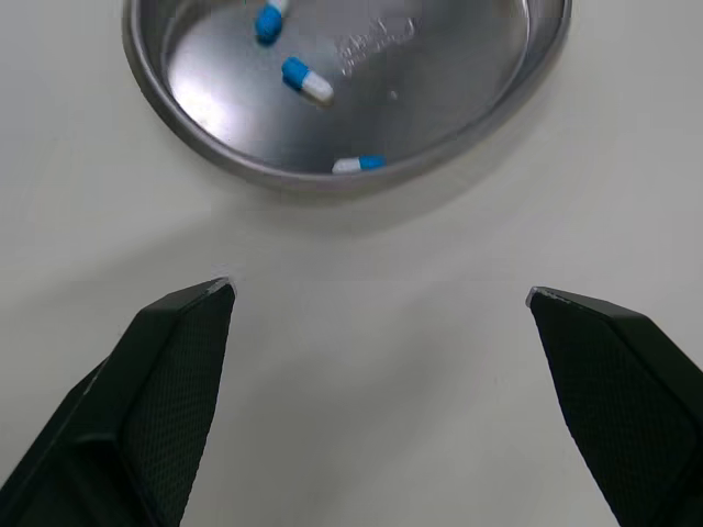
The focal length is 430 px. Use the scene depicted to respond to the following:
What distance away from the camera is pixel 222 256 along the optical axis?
14.6cm

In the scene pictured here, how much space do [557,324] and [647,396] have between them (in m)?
0.028

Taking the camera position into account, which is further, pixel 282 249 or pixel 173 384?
pixel 282 249

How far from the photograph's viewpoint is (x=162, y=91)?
0.130 meters

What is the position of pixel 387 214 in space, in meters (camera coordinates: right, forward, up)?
(0.013, 0.160, 0.020)

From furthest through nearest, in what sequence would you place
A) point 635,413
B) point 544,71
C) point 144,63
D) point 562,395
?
point 544,71 > point 144,63 > point 562,395 > point 635,413

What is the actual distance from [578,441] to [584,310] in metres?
0.025

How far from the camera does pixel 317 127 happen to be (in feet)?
0.530

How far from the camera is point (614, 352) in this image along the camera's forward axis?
0.231 feet

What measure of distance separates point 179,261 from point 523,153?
5.52 inches

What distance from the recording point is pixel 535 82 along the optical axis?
156 millimetres

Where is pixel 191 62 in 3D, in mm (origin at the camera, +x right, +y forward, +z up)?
(-59, 156, 77)

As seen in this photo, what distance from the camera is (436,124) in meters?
0.170

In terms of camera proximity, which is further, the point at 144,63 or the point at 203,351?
the point at 144,63

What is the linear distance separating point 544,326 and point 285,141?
0.360 feet

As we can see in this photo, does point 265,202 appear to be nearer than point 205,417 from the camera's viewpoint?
No

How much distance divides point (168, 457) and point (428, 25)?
18.3cm

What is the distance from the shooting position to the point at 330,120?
0.163m

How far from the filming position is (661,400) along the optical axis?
6.1cm

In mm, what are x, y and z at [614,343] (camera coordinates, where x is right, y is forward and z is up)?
(44, 71, -12)

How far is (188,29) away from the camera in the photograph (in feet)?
0.518

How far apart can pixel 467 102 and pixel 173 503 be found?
0.168 m

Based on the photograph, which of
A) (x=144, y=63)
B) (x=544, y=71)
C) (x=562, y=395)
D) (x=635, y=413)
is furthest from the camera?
(x=544, y=71)
